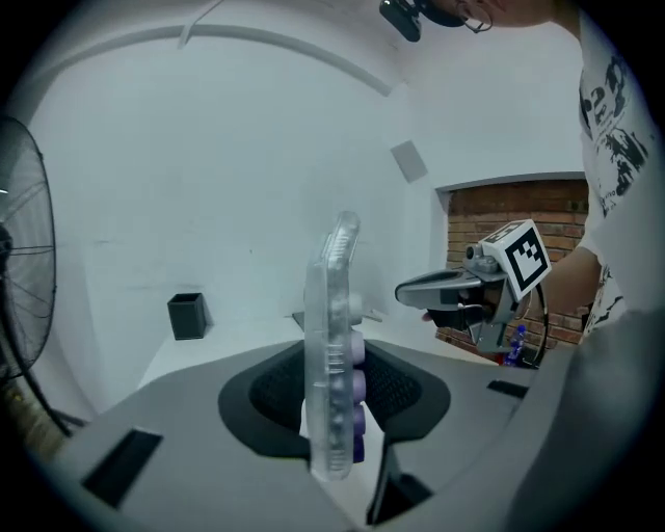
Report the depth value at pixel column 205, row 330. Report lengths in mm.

422 millimetres.

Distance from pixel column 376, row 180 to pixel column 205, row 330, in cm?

102.8 centimetres.

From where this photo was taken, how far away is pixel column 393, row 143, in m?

0.798 metres.

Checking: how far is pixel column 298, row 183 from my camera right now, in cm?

57.6 centimetres.

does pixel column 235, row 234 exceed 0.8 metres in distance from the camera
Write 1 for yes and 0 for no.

0

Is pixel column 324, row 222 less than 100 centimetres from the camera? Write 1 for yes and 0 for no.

1

